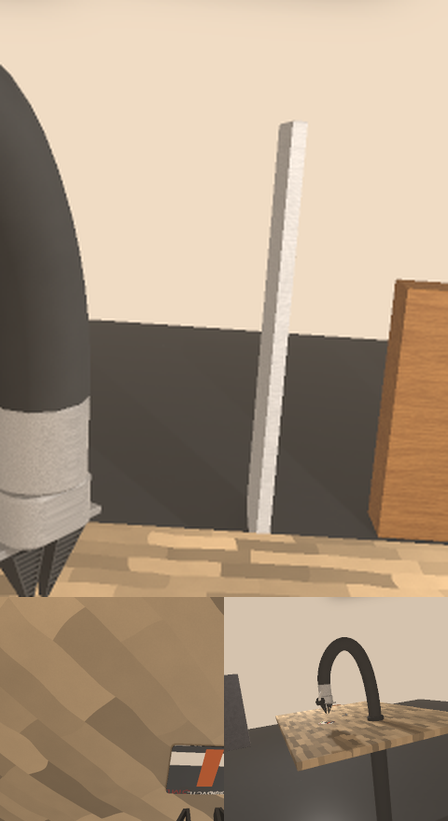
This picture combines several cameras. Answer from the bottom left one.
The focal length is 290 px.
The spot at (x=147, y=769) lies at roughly 20.3 cm from the camera.
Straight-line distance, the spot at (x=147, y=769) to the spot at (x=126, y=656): 8.9 cm.
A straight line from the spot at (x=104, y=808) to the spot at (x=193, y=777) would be 8.5 cm long.
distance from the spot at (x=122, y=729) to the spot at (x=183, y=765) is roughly 5.1 cm
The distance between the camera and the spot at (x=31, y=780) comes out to 22.8 cm.
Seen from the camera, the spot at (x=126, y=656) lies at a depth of 15.0 cm.
